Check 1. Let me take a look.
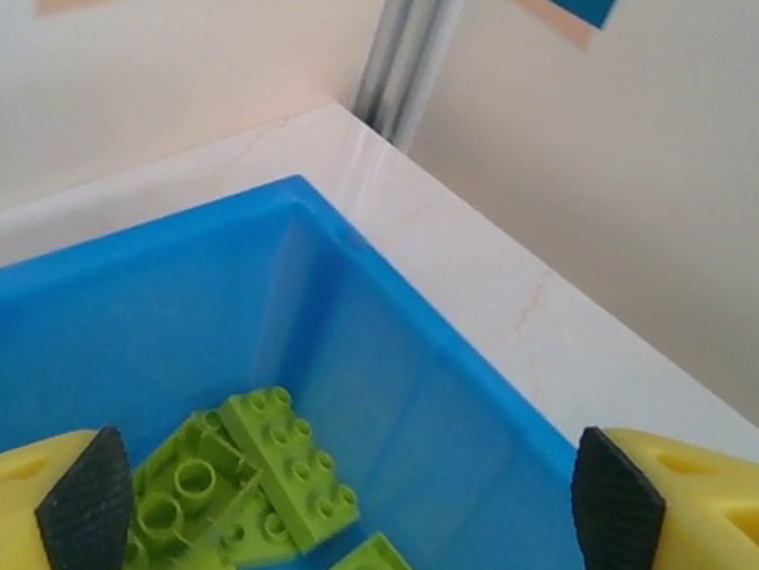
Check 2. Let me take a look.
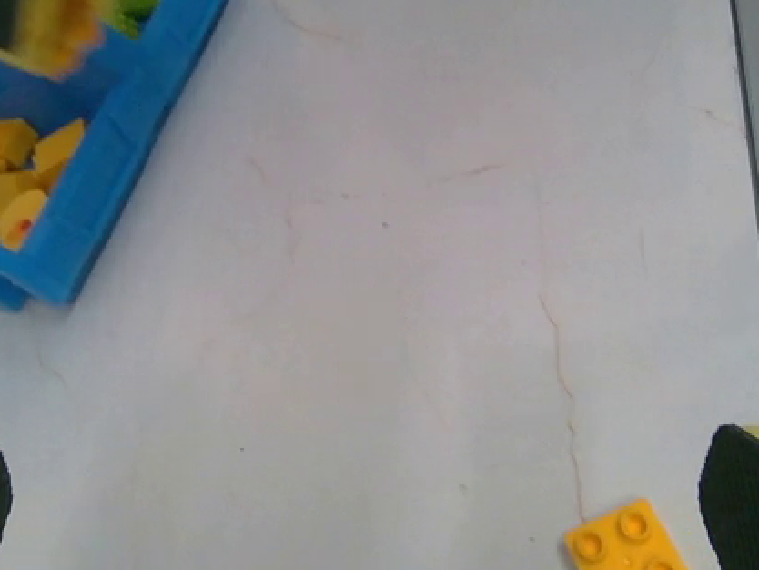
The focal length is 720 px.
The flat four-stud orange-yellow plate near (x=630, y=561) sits 186mm from the gripper's fingertips.
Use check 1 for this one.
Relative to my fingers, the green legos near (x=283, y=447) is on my left.
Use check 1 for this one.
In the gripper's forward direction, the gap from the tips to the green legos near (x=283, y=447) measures 143mm.
